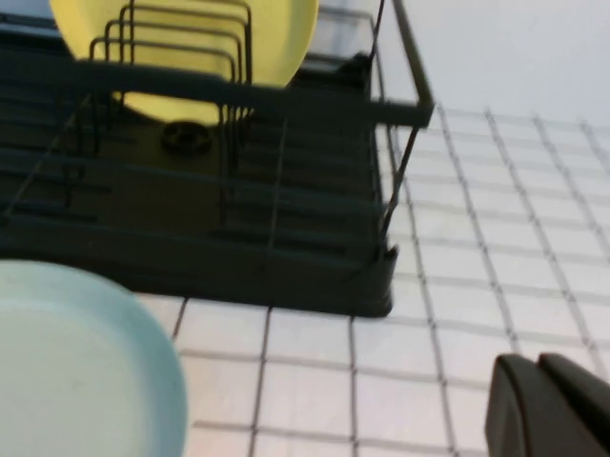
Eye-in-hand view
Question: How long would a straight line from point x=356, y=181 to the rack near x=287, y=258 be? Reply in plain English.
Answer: Approximately 11.4 centimeters.

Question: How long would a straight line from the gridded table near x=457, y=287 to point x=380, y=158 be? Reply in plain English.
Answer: Approximately 13.8 centimeters.

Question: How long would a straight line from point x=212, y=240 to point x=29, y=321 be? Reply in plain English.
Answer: Approximately 10.9 centimeters.

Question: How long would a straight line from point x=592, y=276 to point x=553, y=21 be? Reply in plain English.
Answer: Approximately 26.4 centimeters.

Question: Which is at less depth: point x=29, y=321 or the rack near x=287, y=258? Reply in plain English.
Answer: Going with point x=29, y=321.

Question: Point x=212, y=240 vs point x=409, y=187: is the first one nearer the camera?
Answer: yep

